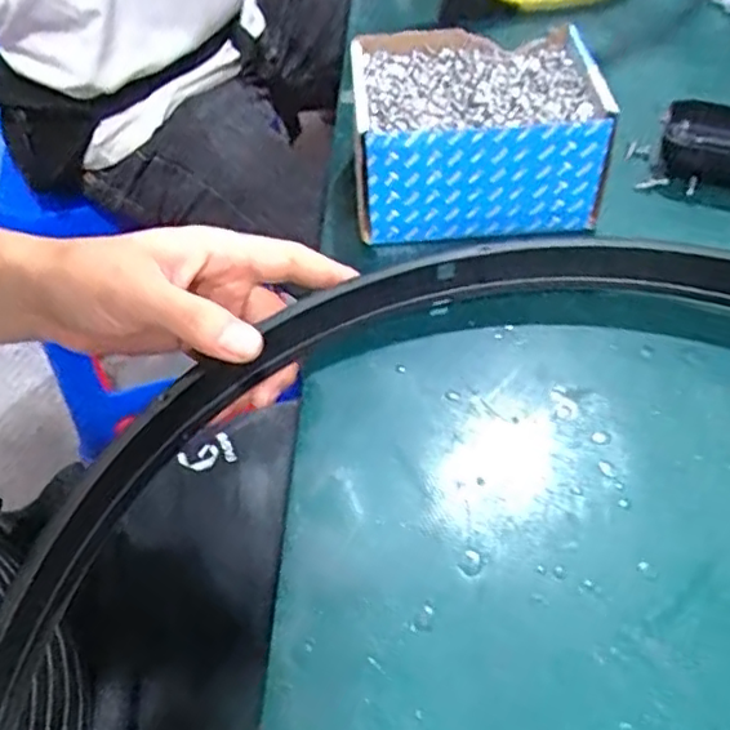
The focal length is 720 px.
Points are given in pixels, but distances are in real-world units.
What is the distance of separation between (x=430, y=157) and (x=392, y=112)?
37 millimetres

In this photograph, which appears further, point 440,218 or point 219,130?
point 219,130

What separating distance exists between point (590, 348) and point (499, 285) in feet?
0.18

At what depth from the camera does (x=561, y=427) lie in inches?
12.91

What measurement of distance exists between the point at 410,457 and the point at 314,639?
3.52 inches

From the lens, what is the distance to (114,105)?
729 millimetres

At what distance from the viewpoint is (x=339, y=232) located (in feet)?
1.58

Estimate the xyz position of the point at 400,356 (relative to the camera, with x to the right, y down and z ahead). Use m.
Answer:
(0.017, -0.004, 0.357)

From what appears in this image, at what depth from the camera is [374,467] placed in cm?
31.9

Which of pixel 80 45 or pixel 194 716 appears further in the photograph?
pixel 80 45

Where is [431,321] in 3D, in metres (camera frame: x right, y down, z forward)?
(0.035, -0.022, 0.377)

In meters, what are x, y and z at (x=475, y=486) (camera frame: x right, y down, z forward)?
(0.047, 0.052, 0.309)

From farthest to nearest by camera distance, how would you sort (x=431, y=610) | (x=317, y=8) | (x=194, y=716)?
(x=317, y=8), (x=194, y=716), (x=431, y=610)

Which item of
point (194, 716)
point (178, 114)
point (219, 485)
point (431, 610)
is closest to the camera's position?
point (431, 610)

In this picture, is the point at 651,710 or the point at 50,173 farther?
the point at 50,173

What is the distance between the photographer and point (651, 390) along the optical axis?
1.098 feet

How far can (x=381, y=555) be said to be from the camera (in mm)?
295

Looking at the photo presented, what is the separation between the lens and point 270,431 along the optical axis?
52.5cm

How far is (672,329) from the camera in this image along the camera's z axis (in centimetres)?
35.7

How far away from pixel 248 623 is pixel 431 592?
0.18m

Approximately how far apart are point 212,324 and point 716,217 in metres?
0.29

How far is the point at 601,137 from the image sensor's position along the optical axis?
1.170ft

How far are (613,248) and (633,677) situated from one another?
193 mm
